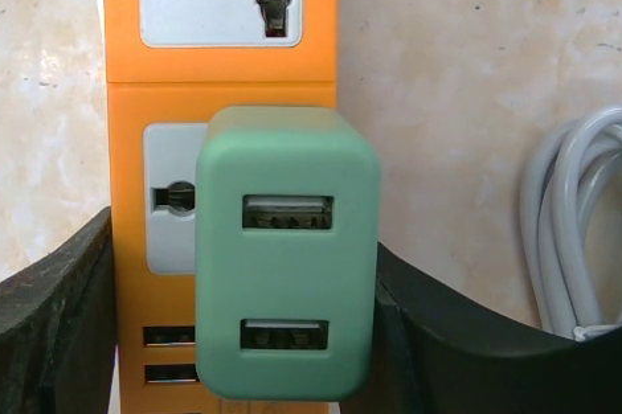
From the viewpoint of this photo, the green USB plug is 0.080 m away.
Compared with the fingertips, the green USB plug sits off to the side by 0.010 m to the right.
